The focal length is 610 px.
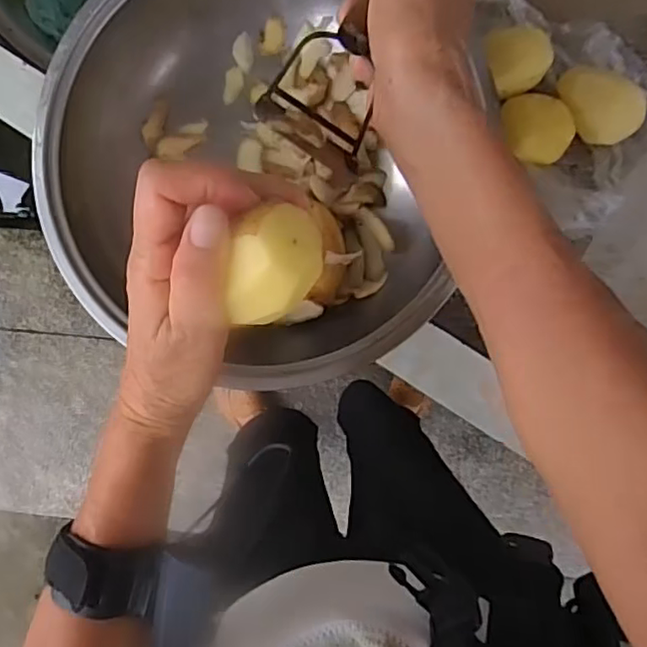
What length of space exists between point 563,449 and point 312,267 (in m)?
0.146

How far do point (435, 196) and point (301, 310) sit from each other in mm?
132

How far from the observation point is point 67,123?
0.361 metres

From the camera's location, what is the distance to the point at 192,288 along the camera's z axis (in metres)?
0.240

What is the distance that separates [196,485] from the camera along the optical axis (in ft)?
3.659

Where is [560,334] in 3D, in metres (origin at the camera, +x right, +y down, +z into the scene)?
(0.101, 0.005, 0.285)

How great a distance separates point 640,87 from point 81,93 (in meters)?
0.404

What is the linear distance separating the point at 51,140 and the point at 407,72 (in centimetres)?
21.7

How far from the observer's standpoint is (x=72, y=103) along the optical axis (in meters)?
0.361

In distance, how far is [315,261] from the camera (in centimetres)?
24.9

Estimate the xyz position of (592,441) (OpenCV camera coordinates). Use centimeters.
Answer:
(11.4, 5.2, 28.5)

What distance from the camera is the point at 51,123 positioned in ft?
1.168

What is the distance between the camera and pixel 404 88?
29.1 cm

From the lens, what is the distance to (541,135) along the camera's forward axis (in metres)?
0.464

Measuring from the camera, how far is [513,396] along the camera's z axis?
0.308 meters

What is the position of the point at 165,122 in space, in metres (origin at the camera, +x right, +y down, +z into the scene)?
(-0.116, -0.144, 0.424)

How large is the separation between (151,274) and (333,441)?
985 mm
